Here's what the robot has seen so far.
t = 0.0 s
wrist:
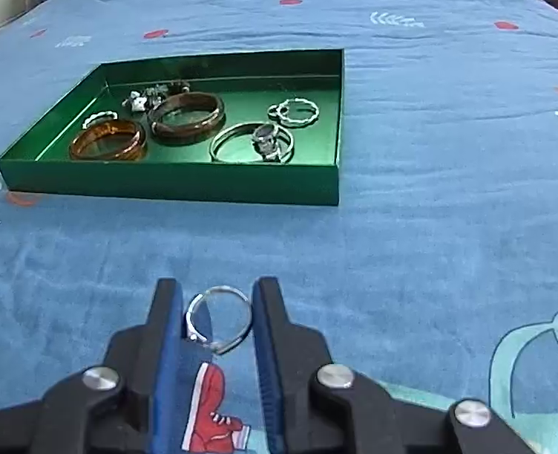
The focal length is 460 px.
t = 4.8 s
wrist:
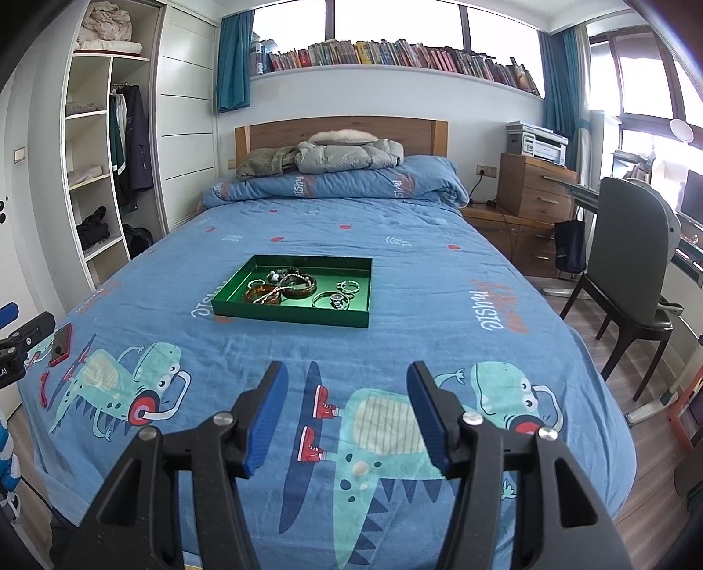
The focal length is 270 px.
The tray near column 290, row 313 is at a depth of 0.46 meters.
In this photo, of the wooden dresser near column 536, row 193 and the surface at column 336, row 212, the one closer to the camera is the surface at column 336, row 212.
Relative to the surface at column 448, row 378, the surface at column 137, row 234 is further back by 0.95 meters.
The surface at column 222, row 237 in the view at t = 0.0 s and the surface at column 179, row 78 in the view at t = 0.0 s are 0.28 meters apart.
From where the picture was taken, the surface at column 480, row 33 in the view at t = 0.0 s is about 0.57 meters away.
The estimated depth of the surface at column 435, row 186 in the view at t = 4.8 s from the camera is 1.35 meters.
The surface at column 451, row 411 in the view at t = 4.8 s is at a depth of 0.08 meters.
